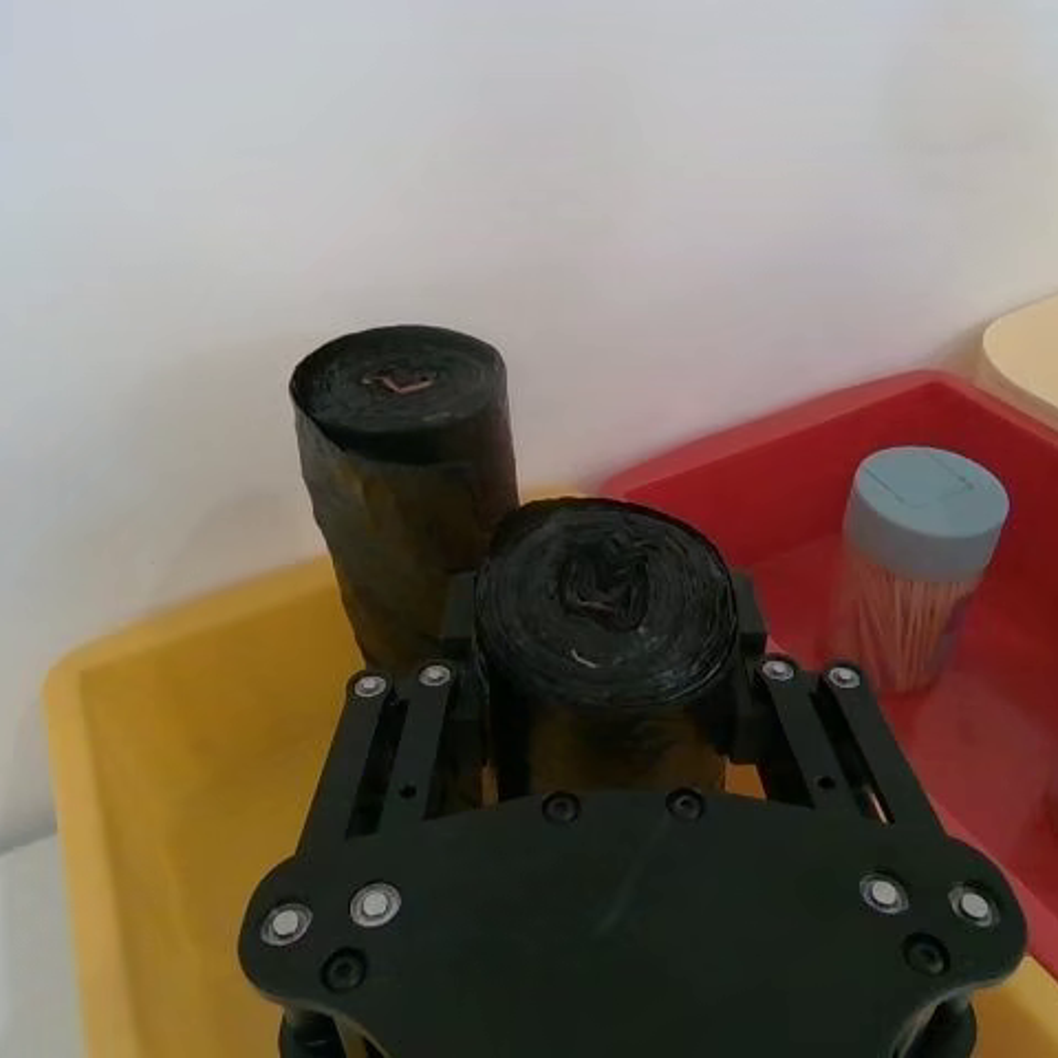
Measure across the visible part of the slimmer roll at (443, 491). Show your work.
Physical size ≈ 4.6 cm
Edge pixels: (314, 510), (515, 481)
Size in pixels = √((515 - 314)² + (510 - 481)²) = 203 px
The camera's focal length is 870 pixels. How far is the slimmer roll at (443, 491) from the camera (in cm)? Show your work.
Distance = focal length · physical size / size in pixels = 870 · 4.6 / 203 = 19.7 cm
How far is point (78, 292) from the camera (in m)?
0.210
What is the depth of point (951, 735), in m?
0.323
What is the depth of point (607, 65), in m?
0.244
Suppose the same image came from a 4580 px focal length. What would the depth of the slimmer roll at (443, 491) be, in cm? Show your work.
Distance = focal length · physical size / size in pixels = 4580 · 4.6 / 203 = 103.8 cm
